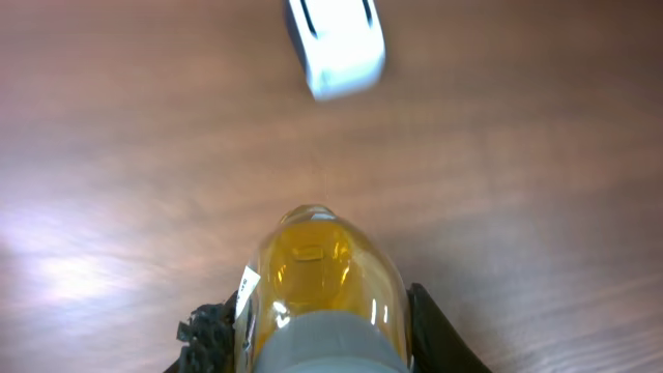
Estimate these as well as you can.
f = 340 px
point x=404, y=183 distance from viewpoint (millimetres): 397
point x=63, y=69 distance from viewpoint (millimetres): 375
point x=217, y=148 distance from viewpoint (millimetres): 375
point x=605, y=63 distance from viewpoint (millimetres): 510
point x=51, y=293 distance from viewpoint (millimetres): 307
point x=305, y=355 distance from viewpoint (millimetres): 66
